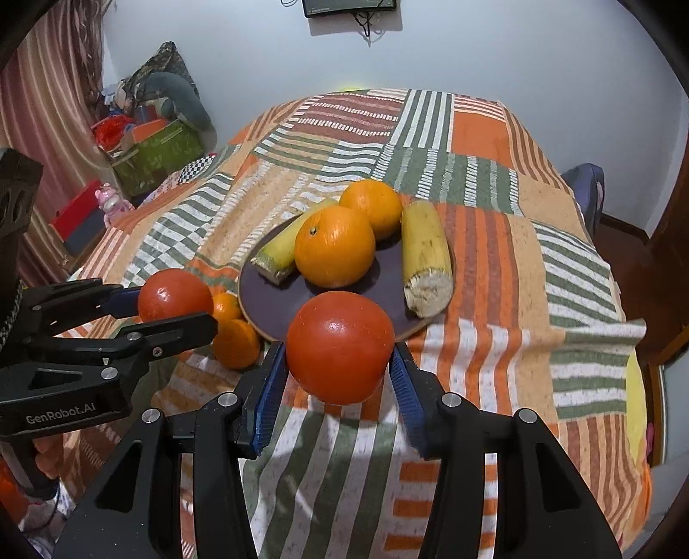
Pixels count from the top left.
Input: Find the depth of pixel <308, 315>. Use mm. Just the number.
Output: 110
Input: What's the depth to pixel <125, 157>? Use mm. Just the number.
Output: 1001
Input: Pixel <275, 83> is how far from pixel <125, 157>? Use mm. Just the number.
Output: 920
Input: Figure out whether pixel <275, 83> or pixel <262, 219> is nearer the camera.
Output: pixel <262, 219>
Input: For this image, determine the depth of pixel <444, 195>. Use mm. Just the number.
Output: 319
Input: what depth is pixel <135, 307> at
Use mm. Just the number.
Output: 133
